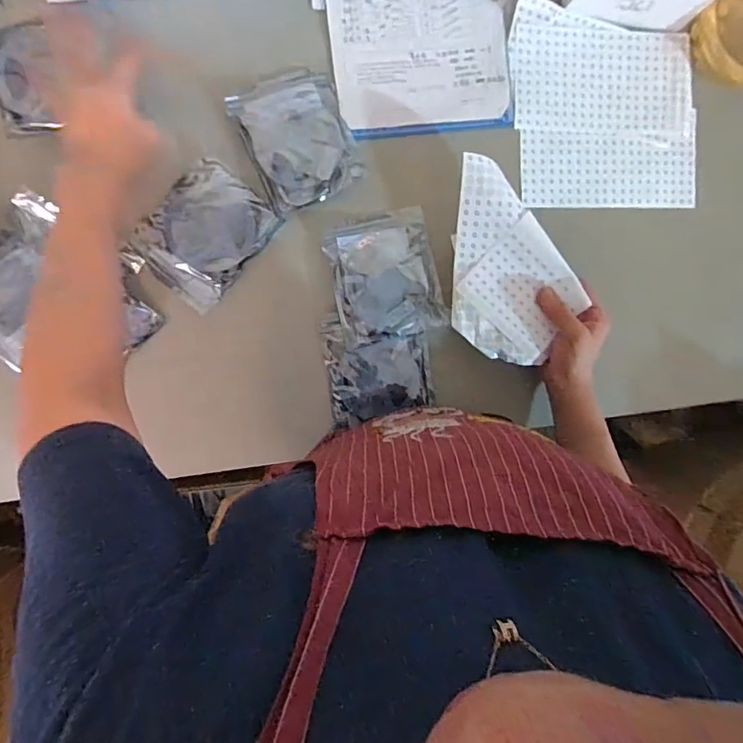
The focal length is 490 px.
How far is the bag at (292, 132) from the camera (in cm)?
55.9
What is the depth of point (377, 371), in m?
0.573
